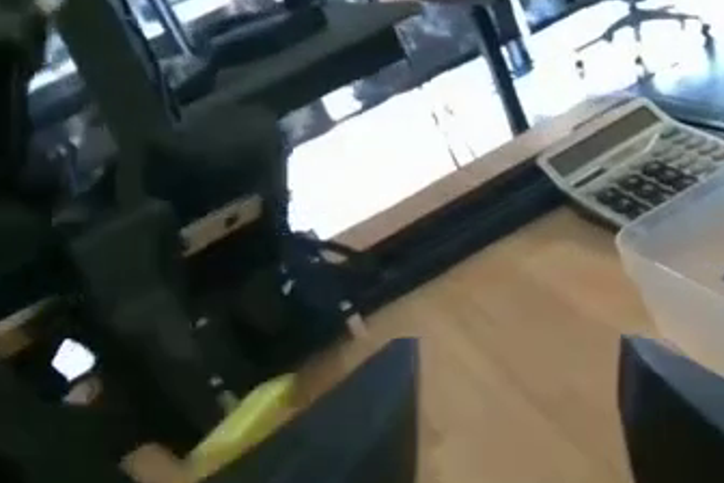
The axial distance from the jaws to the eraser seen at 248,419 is 3.6 cm.
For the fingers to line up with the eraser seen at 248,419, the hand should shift 5.8 cm left.
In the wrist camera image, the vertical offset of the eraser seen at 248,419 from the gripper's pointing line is 3.4 cm down.
